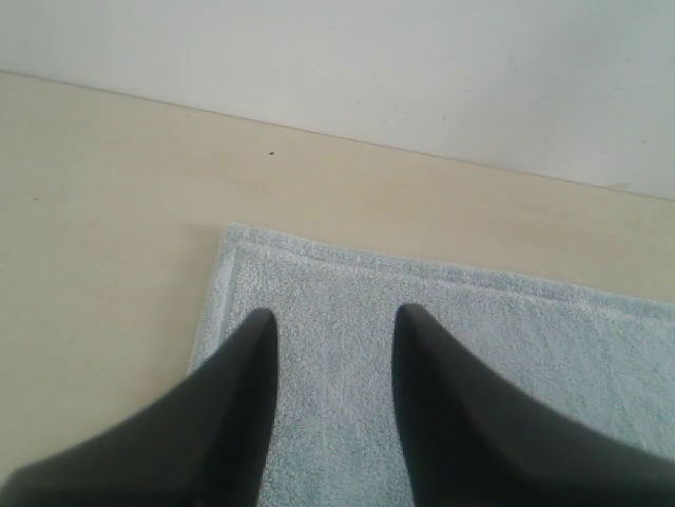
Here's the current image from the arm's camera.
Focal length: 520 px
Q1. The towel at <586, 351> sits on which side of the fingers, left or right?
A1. right

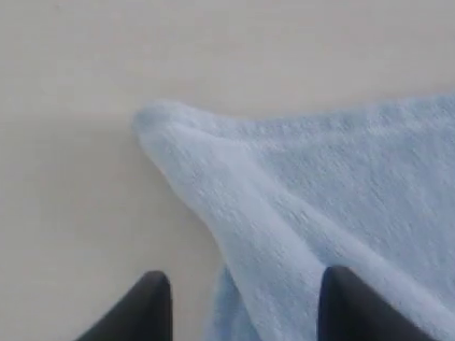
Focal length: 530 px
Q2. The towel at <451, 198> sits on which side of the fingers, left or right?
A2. right

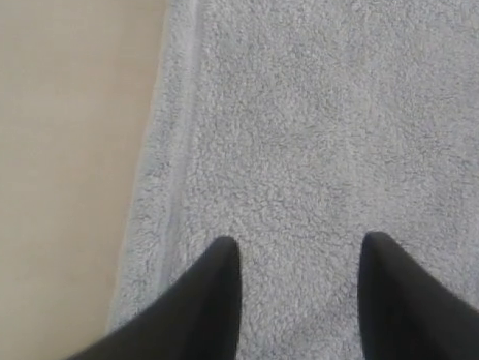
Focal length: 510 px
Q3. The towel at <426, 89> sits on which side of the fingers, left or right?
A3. right

